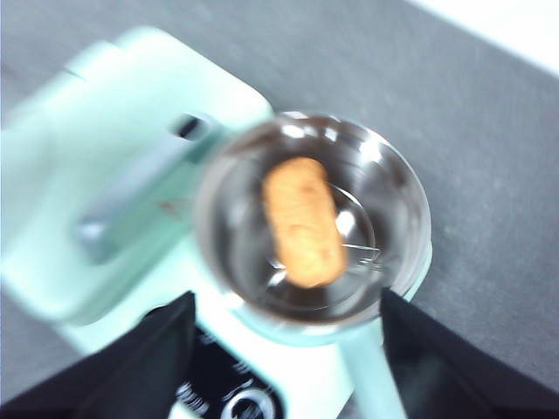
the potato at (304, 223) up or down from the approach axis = down
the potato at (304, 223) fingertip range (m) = 0.131
